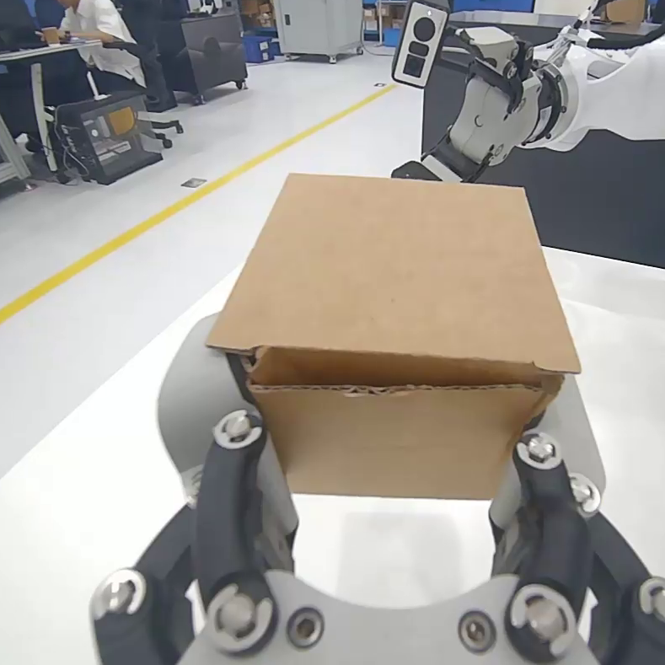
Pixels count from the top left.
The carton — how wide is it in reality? 8.5 cm or so.
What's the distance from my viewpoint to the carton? Approximately 9.7 cm.
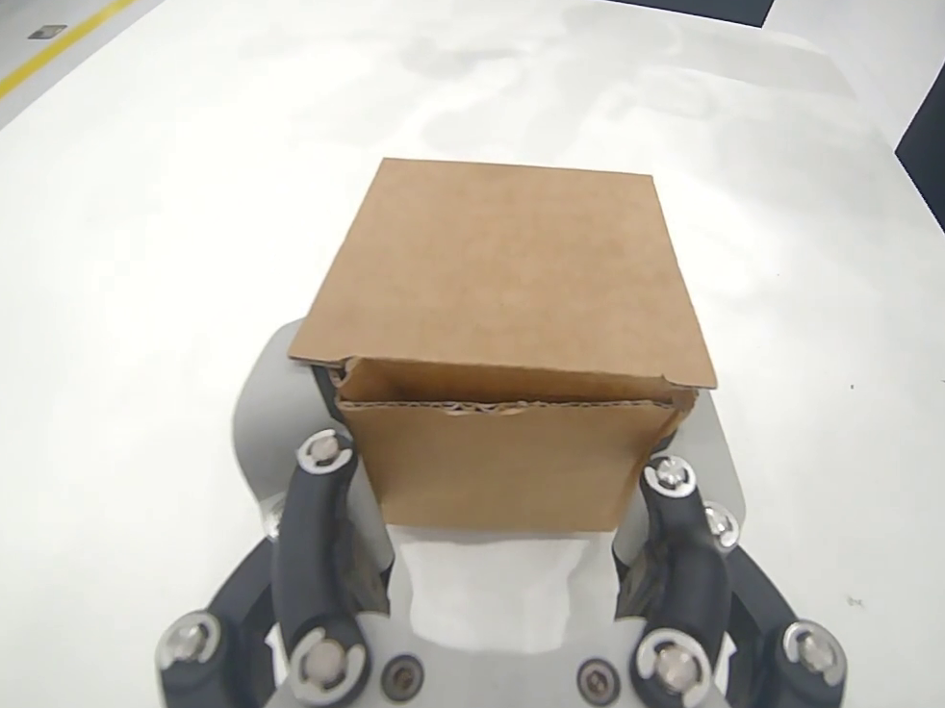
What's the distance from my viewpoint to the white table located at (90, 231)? Approximately 22.2 cm.
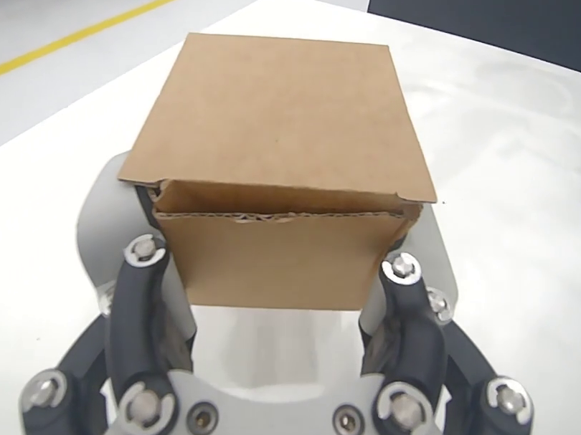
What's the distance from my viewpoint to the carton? Approximately 9.4 cm.
